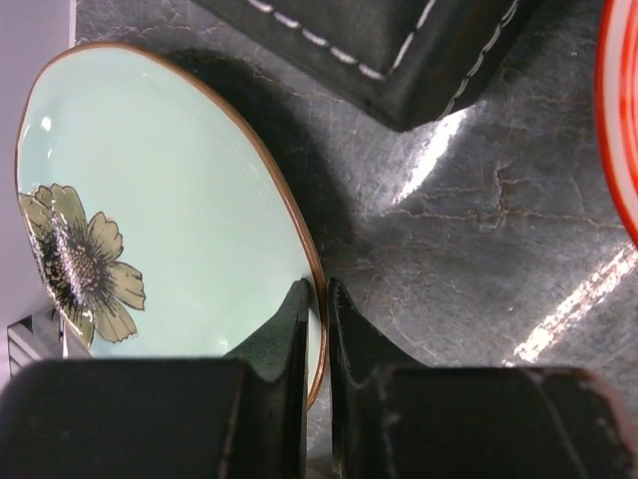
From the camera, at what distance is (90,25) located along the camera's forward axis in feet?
0.586

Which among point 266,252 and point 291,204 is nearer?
point 291,204

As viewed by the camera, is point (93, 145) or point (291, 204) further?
point (93, 145)

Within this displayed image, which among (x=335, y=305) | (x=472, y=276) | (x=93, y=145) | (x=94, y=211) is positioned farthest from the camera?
(x=94, y=211)

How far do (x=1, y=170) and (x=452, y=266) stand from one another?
298 millimetres

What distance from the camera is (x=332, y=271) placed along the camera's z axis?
16.5cm

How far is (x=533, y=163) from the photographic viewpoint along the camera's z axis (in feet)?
0.382

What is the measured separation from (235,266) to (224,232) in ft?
0.055

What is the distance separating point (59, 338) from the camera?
347 mm

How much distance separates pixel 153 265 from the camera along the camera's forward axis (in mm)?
208

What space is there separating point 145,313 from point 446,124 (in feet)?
0.628

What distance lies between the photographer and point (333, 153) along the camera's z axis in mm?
146

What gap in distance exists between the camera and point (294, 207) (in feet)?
0.461

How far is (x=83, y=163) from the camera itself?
0.197 meters

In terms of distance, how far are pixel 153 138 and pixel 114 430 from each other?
162 millimetres

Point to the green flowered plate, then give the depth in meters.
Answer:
[169,200], 0.183 meters

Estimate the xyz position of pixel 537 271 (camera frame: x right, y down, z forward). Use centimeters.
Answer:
(7.0, 1.0, 12.7)

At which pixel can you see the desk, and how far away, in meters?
(449,250), 0.138 meters

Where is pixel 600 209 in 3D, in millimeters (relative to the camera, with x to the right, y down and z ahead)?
(81, -9, 113)
